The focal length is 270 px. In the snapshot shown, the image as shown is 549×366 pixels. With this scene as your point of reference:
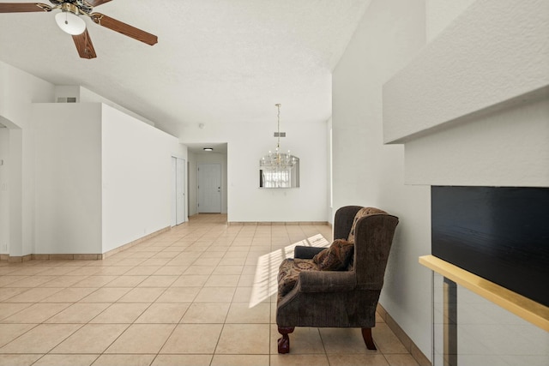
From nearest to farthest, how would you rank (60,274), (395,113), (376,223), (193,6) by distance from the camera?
(395,113) → (376,223) → (193,6) → (60,274)

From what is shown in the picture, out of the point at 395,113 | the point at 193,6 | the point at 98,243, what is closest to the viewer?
the point at 395,113

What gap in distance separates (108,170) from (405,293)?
4.98m

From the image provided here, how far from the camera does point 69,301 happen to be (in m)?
2.98

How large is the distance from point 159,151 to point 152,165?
1.78 feet

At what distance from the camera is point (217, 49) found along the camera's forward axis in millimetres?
3699

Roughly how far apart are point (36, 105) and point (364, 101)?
5.39 meters

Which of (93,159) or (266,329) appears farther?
(93,159)

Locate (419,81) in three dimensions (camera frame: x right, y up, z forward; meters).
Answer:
(0.47, 0.33, 0.86)

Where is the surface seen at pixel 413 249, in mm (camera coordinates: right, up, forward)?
(1004, -479, 1932)

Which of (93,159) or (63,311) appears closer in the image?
(63,311)

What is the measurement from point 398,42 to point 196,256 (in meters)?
4.31

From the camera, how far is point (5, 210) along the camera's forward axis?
14.6 feet

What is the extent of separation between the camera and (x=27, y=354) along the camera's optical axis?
2045 millimetres

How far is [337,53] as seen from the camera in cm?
379

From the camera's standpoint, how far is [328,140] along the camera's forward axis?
26.5ft

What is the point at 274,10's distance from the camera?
2.87 metres

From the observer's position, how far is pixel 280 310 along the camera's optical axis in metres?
1.98

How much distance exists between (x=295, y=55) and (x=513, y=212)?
3.66m

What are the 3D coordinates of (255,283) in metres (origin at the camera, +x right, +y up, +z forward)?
(-0.25, -1.31, 3.47)

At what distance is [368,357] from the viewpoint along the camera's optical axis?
1971mm

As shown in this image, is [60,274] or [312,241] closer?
[60,274]

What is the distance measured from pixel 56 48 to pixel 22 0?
3.66ft
